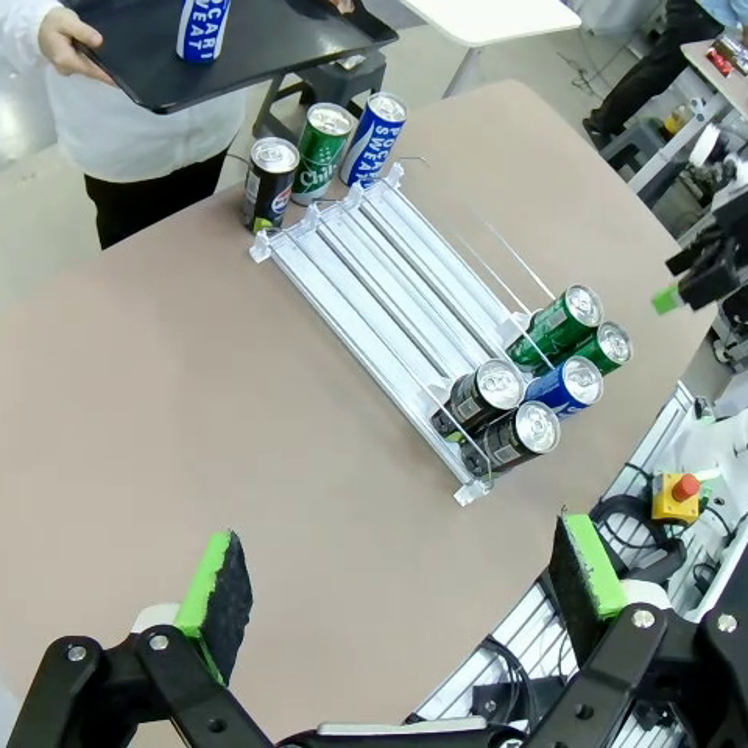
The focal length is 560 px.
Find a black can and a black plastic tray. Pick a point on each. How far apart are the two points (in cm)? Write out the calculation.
Black can: at (271, 155), depth: about 56.5 cm
Black plastic tray: at (275, 38), depth: about 61.4 cm
Difference in the image plane: about 19.0 cm
Depth difference = 61.4 - 56.5 = 4.9 cm
Distance = sqrt(difference in the image plane^2 + depth difference^2) = sqrt(19.0^2 + 4.9^2) = 19.6 cm
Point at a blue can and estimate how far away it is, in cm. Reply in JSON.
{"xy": [569, 388], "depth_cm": 52.7}
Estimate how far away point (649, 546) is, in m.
0.825
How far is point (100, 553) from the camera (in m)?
0.478
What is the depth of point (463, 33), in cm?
100.2
